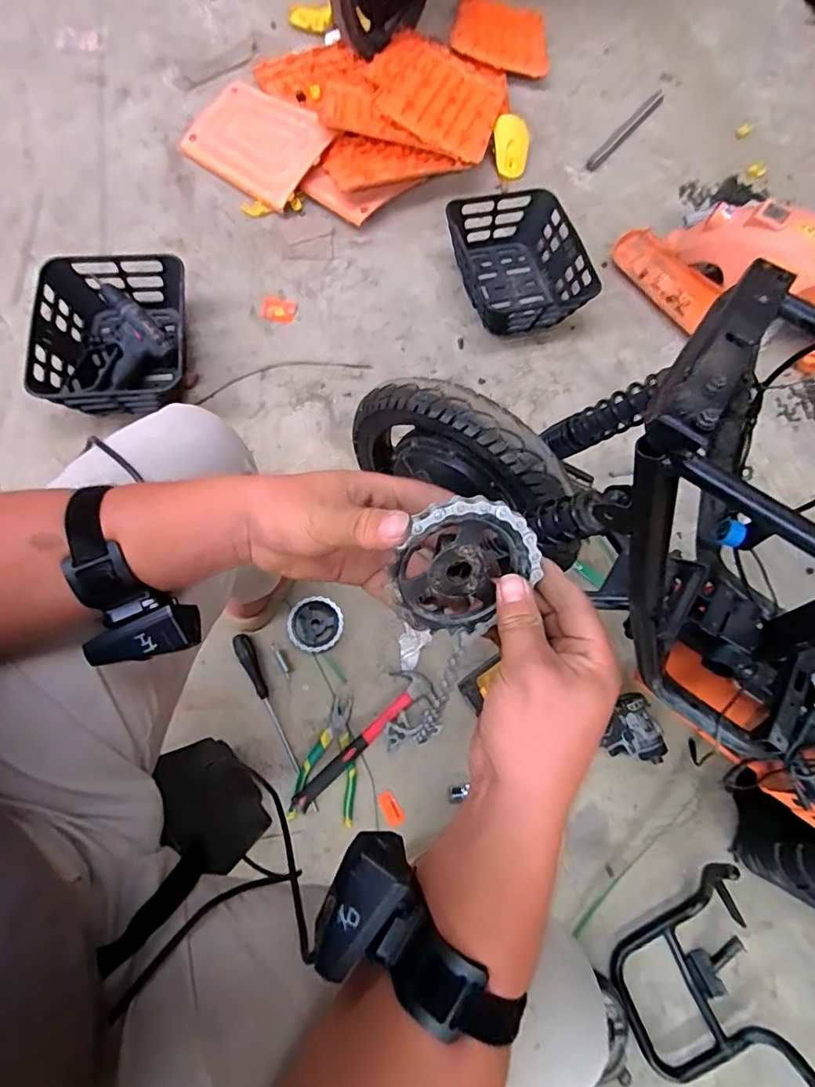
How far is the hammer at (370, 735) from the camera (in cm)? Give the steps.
Edge pixels: (291, 809), (424, 676)
Actual size parallel to the image plane ≈ 30.4 cm
Size in the image = √((424 - 291)² + (809 - 676)²) = 188 px
Focal length ≈ 510 px
Depth = focal length × actual size / size in the image = 510 × 30.4 / 188 = 82.5 cm
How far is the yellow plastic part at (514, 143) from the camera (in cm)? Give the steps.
Edge pixels: (513, 113), (508, 181)
Actual size parallel to the image plane ≈ 17.3 cm
Size in the image = √((513 - 508)² + (181 - 113)²) = 68 px
Depth = focal length × actual size / size in the image = 510 × 17.3 / 68 = 129.8 cm
